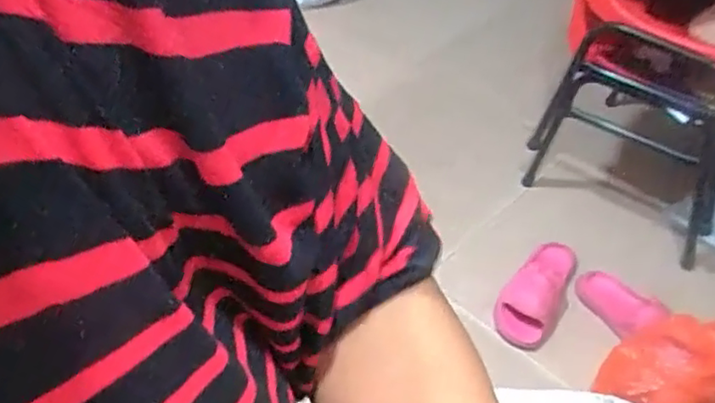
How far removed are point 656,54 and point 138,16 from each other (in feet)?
3.70

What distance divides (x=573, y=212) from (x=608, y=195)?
0.08m

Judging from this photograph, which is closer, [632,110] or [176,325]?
[176,325]

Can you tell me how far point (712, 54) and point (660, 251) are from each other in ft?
1.33

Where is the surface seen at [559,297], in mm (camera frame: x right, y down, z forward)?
(345, 163, 1094)

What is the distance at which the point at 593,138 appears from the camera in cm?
133.5

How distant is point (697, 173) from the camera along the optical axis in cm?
120.7

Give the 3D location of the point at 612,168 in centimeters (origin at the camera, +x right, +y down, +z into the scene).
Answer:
(53.0, -6.8, 132.7)

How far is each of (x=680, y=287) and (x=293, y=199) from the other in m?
1.22

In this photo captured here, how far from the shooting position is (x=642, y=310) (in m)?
1.09

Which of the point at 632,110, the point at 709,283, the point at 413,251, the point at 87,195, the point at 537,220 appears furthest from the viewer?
the point at 632,110

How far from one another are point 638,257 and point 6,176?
1.32m

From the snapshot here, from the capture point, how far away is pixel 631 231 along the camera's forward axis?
1.29 metres

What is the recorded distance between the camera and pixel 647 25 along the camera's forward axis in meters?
1.08

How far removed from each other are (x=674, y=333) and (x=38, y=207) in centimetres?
100.3

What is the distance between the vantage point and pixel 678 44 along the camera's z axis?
105.5 cm

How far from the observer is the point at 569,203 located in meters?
1.35

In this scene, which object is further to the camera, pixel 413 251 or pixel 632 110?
pixel 632 110

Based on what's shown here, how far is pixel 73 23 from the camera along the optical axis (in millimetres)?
133

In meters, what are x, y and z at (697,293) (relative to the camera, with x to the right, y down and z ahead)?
(0.646, 0.175, 1.214)

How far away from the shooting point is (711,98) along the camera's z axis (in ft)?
3.73

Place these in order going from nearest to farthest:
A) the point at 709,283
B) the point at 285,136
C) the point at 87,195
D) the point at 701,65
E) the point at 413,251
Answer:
the point at 87,195, the point at 285,136, the point at 413,251, the point at 701,65, the point at 709,283

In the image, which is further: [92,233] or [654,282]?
[654,282]
